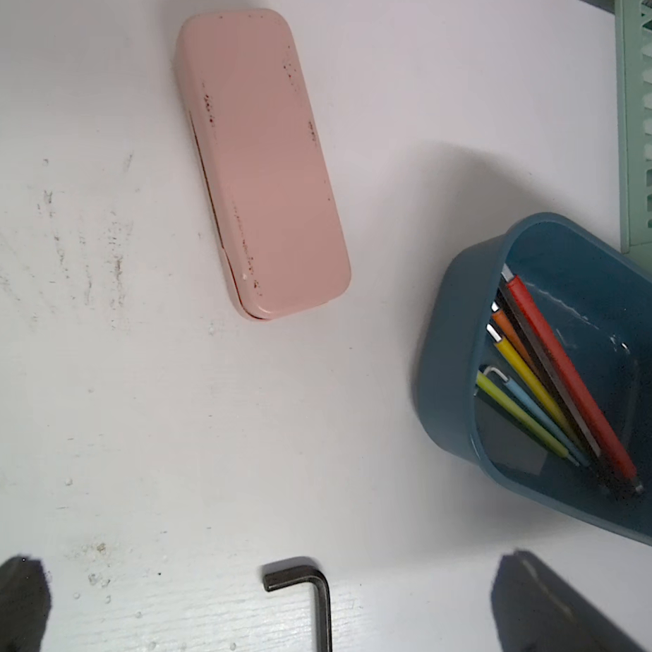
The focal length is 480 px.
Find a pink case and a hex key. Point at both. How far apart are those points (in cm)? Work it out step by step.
Pink case: at (241, 82), depth ~ 26.7 cm
Hex key: at (303, 573), depth ~ 29.1 cm
Difference across the image ~ 27.3 cm
Depth difference = 29.1 - 26.7 = 2.4 cm
Distance = sqrt(difference across the image**2 + depth difference**2) = sqrt(27.3**2 + 2.4**2) = 27.4 cm
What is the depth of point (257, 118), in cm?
26.9
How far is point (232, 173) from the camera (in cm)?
26.3
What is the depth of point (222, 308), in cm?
28.5
